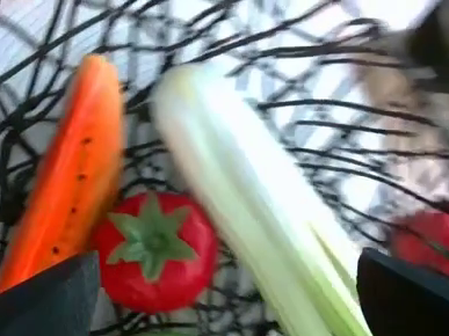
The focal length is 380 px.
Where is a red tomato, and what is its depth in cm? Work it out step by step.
Location: (153, 250)
Edge pixels: (155, 193), (155, 312)
Size in pixels = 312 - 193 = 119 px
Physical size ≈ 6.0 cm
Distance from the camera = focal length × physical size / size in pixels = 380 × 6.0 / 119 = 19.2 cm
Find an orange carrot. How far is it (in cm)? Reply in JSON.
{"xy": [63, 174], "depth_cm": 17.1}
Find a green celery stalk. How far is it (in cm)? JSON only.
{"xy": [272, 220], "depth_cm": 18.3}
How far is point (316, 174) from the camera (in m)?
0.321
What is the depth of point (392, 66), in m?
0.374
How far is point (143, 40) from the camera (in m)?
0.268
